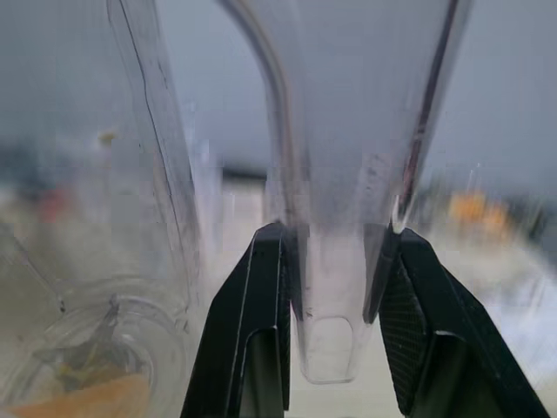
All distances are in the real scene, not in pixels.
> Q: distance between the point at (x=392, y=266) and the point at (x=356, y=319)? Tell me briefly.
The distance is about 20 mm.
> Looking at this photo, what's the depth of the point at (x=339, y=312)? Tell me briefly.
It's roughly 85 mm from the lens.
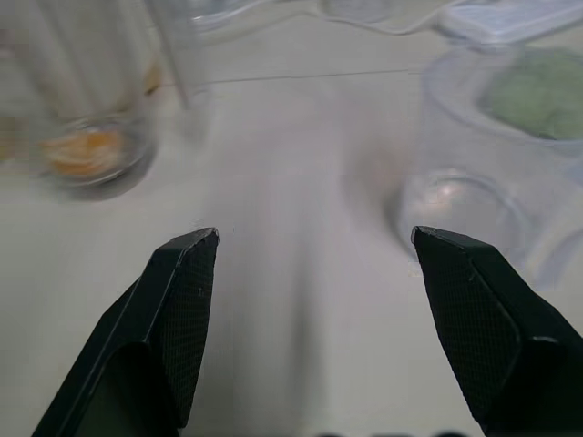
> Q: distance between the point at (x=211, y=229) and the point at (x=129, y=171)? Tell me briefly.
The distance is about 225 mm.
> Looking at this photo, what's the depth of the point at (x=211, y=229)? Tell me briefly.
It's roughly 99 mm from the lens.
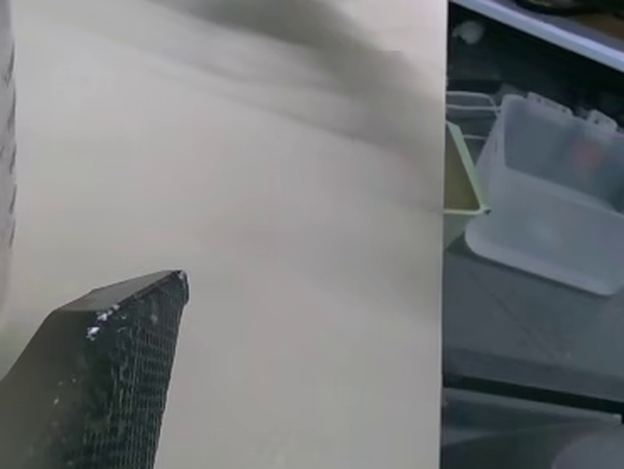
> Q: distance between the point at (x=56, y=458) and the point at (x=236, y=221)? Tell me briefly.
The distance is about 281 mm.
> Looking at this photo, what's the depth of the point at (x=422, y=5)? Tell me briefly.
It's roughly 548 mm from the lens.
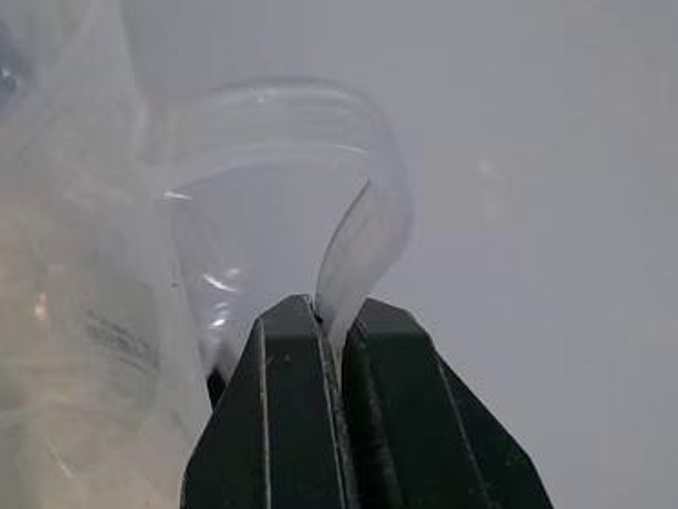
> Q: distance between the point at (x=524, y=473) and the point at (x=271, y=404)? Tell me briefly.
The distance is about 24 mm.
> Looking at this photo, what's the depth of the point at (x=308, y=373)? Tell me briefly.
It's roughly 71 mm from the lens.
